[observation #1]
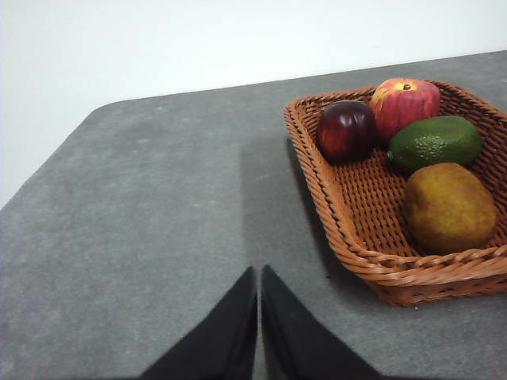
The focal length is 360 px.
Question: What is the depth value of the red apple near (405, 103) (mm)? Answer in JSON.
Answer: {"estimate_mm": 353}

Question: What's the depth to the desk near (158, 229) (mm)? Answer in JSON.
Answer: {"estimate_mm": 344}

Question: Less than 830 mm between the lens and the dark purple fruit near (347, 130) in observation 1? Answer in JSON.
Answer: {"estimate": true}

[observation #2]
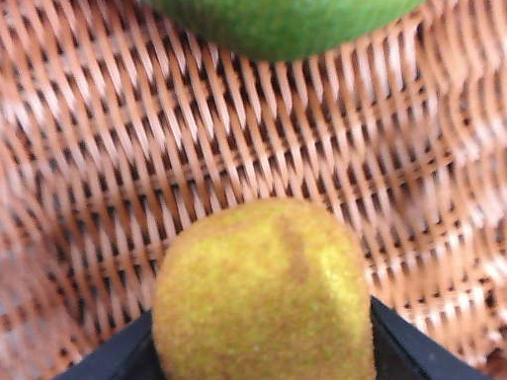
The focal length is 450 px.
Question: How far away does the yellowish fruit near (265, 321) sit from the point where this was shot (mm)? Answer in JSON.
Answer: {"estimate_mm": 92}

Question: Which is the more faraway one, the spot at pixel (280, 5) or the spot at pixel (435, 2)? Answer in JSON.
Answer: {"estimate": "spot at pixel (435, 2)"}

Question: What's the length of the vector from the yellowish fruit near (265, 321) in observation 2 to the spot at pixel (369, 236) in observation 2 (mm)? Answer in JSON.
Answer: {"estimate_mm": 67}

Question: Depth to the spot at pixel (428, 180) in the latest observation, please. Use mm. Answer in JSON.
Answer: {"estimate_mm": 145}

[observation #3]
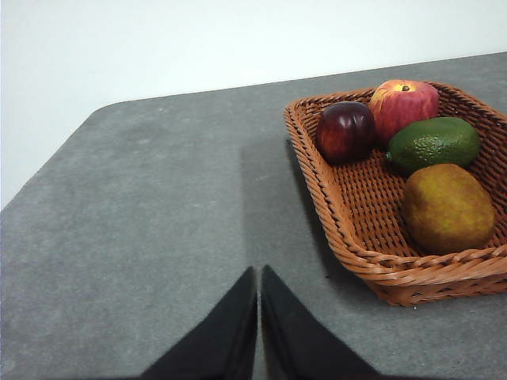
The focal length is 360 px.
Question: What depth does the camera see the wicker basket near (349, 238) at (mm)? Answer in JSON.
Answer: {"estimate_mm": 214}

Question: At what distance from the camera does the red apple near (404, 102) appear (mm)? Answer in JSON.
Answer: {"estimate_mm": 356}

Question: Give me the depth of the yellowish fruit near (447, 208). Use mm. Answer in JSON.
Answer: {"estimate_mm": 241}

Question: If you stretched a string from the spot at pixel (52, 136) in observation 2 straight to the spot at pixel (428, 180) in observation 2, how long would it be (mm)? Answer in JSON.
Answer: {"estimate_mm": 121}

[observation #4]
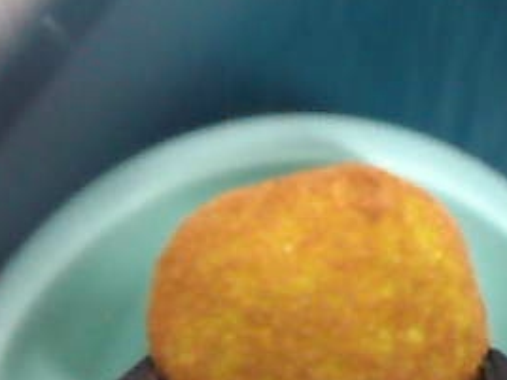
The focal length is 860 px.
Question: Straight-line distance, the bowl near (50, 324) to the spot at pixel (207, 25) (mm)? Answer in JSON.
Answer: {"estimate_mm": 88}

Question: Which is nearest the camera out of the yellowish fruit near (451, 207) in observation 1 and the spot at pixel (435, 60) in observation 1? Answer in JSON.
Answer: {"estimate": "yellowish fruit near (451, 207) in observation 1"}

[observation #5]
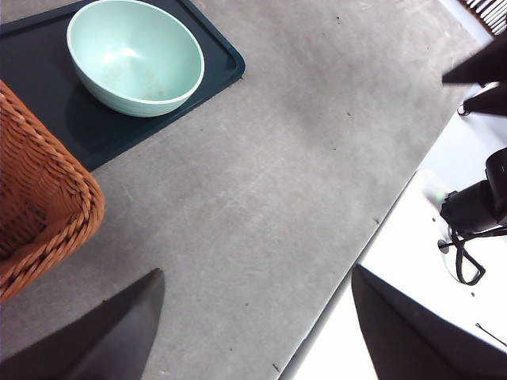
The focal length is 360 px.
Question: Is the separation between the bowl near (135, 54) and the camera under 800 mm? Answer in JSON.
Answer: {"estimate": true}

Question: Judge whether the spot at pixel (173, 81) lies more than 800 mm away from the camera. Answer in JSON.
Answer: {"estimate": false}

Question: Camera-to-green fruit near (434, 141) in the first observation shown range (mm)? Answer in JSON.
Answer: {"estimate_mm": 317}

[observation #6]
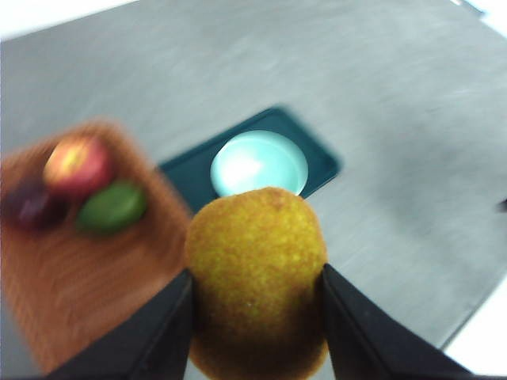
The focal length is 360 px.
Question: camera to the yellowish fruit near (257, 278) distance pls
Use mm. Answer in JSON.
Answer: {"estimate_mm": 102}

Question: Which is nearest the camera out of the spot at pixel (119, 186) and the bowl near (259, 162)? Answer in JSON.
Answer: {"estimate": "spot at pixel (119, 186)"}

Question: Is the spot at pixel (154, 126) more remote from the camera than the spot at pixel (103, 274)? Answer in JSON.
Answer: {"estimate": true}

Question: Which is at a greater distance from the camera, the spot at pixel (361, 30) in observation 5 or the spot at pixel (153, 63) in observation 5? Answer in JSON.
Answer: {"estimate": "spot at pixel (361, 30) in observation 5"}

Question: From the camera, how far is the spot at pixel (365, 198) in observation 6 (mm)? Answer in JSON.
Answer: {"estimate_mm": 549}

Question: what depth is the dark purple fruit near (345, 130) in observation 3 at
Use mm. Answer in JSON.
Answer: {"estimate_mm": 355}

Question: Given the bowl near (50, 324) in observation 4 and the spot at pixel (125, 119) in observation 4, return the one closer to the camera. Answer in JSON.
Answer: {"estimate": "bowl near (50, 324) in observation 4"}

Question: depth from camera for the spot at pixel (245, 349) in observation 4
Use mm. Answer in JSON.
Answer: {"estimate_mm": 115}

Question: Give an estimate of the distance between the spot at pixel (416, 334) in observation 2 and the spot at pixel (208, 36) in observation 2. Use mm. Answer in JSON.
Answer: {"estimate_mm": 89}

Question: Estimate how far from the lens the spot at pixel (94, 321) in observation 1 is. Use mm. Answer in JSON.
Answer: {"estimate_mm": 261}

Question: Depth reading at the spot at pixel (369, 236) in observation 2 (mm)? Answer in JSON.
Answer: {"estimate_mm": 146}

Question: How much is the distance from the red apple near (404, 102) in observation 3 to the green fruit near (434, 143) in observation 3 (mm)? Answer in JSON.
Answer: {"estimate_mm": 59}

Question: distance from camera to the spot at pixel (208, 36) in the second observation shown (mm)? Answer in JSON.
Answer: {"estimate_mm": 120}

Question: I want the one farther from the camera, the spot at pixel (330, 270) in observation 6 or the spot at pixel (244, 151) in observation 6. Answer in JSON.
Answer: {"estimate": "spot at pixel (244, 151) in observation 6"}

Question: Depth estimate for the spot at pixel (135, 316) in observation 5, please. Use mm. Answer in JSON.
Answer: {"estimate_mm": 99}

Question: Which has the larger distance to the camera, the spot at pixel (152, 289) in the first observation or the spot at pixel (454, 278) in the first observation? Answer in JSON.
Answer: {"estimate": "spot at pixel (152, 289) in the first observation"}

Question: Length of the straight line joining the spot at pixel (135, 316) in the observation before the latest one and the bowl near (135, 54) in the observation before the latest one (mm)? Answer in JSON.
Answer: {"estimate_mm": 358}

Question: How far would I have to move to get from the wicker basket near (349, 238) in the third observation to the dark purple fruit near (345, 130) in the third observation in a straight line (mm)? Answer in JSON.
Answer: {"estimate_mm": 168}

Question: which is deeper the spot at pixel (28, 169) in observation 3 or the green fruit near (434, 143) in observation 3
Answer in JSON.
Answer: {"estimate": "spot at pixel (28, 169) in observation 3"}

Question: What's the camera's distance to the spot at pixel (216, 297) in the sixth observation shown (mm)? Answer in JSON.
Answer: {"estimate_mm": 104}

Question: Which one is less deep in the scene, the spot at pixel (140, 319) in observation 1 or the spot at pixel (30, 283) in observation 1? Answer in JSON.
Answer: {"estimate": "spot at pixel (140, 319) in observation 1"}

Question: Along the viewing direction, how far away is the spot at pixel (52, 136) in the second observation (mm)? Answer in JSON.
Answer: {"estimate_mm": 145}

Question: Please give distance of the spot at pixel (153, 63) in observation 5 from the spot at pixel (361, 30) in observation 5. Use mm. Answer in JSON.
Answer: {"estimate_mm": 392}

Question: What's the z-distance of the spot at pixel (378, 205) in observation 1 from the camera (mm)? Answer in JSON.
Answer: {"estimate_mm": 317}

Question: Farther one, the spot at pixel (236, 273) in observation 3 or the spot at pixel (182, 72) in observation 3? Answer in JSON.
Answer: {"estimate": "spot at pixel (182, 72) in observation 3"}

